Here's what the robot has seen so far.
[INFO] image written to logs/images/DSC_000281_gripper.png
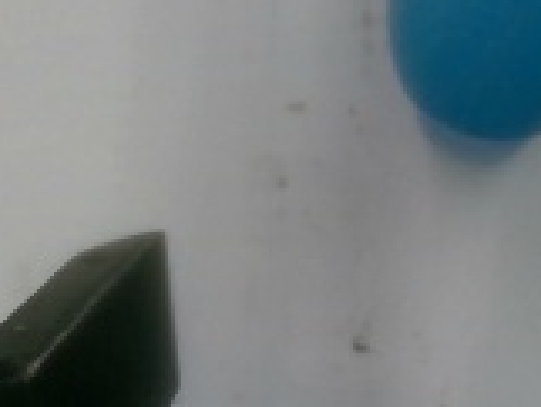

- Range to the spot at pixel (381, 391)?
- About 30.0 cm from the camera.
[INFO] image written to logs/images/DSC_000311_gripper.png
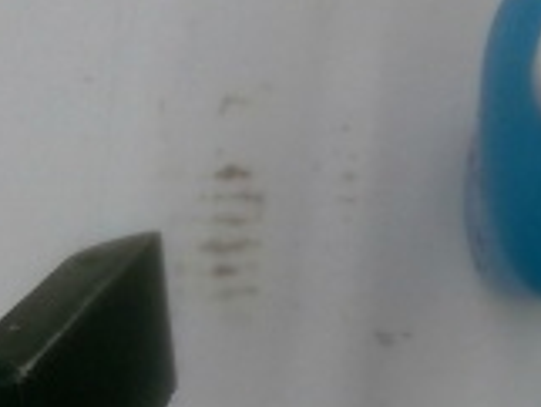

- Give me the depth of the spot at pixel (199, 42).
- I'd estimate 35.5 cm.
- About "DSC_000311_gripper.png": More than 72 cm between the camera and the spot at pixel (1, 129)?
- no
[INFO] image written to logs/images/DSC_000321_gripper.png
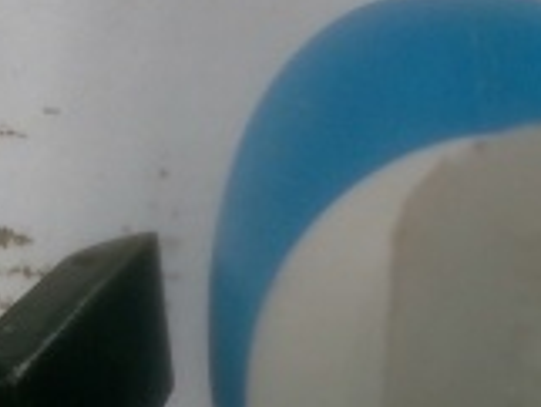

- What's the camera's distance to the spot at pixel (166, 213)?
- It's about 23.9 cm away.
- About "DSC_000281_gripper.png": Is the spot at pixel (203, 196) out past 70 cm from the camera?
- no
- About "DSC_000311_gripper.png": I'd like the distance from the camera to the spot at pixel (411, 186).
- Approximately 32.5 cm.
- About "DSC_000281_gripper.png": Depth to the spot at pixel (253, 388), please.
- The camera is 31.4 cm from the spot at pixel (253, 388).
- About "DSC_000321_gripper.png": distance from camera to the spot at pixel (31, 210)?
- About 24.7 cm.
